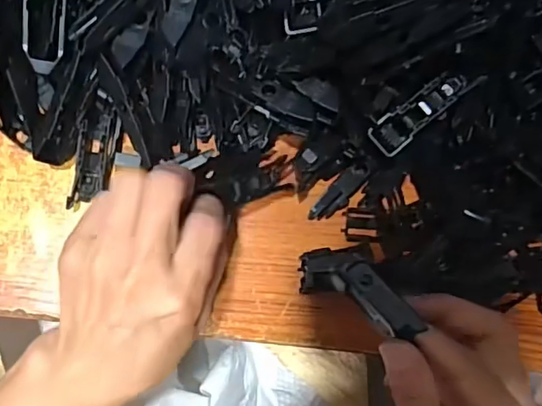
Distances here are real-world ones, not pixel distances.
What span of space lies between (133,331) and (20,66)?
0.15 metres

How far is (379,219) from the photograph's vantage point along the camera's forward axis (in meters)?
0.33

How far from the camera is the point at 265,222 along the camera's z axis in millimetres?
324

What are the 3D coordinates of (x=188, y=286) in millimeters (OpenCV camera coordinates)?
(-36, 36, 231)

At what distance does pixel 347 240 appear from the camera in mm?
325

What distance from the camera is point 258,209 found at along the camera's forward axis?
324mm

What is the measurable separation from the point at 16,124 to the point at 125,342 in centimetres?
15.1

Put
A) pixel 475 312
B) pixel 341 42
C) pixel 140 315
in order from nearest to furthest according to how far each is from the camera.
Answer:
pixel 140 315 < pixel 475 312 < pixel 341 42

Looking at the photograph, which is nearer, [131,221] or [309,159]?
[131,221]

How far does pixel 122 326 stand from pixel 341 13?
18.3 centimetres

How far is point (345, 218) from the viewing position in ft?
1.08

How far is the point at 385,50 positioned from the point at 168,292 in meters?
0.16

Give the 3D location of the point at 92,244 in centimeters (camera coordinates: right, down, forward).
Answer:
(-7.9, 1.9, 23.3)

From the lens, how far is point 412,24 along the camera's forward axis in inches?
10.56

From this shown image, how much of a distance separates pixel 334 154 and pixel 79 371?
0.573ft

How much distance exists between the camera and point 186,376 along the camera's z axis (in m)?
0.52

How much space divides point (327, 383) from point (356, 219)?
13.3 cm

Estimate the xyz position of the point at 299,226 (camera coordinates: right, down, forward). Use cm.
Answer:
(1.6, 1.4, 32.8)

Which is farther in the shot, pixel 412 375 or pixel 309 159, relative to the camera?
pixel 309 159

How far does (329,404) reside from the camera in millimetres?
384

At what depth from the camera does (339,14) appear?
276mm

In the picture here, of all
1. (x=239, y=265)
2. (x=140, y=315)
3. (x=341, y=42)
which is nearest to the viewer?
(x=140, y=315)
